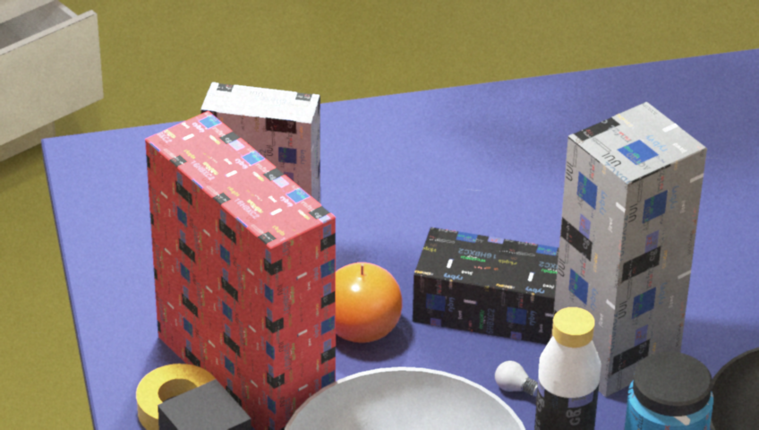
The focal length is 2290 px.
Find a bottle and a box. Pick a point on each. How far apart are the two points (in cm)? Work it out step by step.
Bottle: at (568, 374), depth ≈ 169.3 cm
Box: at (486, 285), depth ≈ 184.7 cm
Offset in the image plane ≈ 8.2 cm
Depth offset = 184.7 − 169.3 = 15.4 cm
Straight-line distance = √(offset in the image plane² + depth offset²) = √(8.2² + 15.4²) = 17.4 cm
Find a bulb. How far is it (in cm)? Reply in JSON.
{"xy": [515, 378], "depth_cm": 181.2}
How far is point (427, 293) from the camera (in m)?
1.87
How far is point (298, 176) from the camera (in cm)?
185.6
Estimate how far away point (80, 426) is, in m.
2.86
